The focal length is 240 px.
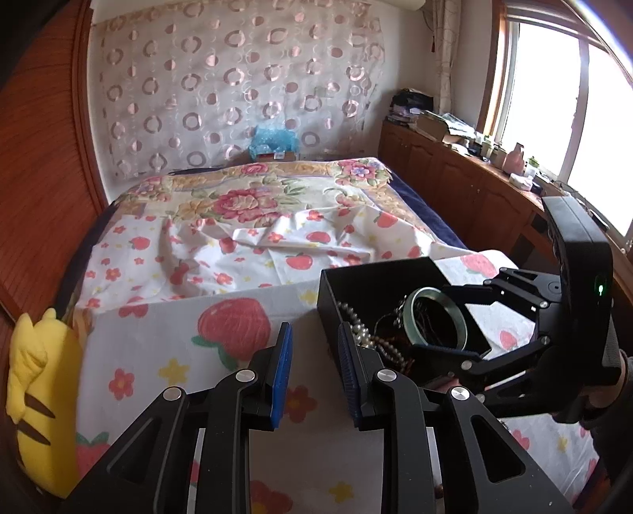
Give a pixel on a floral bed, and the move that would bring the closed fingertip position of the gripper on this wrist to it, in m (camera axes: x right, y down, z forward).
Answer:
(253, 206), offset (-0.251, -0.287, 0.805)

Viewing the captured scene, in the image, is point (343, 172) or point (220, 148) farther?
point (220, 148)

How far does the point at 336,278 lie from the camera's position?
229 millimetres

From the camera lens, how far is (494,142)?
1.258 m

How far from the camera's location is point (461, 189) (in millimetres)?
1298

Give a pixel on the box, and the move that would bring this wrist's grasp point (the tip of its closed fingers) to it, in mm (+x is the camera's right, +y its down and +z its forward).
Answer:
[380,277], offset (65, -26, 111)

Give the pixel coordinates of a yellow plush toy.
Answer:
[40, 392]

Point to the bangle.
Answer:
[435, 320]

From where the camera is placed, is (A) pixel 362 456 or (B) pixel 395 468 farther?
(A) pixel 362 456

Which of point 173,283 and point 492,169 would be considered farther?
point 492,169

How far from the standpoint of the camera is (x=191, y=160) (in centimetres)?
160.4

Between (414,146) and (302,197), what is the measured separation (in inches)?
46.85

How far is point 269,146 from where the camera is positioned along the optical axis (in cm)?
168.5

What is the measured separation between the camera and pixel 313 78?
145.0cm

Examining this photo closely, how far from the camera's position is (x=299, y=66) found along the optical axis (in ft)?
4.444

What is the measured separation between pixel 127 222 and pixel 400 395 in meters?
1.019

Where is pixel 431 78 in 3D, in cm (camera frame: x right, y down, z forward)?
(100.4, -166.0, 145.7)

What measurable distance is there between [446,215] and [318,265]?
1230 mm

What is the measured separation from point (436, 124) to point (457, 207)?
616 mm

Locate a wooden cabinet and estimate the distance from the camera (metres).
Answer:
[455, 186], 1.337 metres

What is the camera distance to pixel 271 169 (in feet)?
3.853

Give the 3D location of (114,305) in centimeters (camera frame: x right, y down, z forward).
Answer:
(-47.1, 8.5, 41.9)
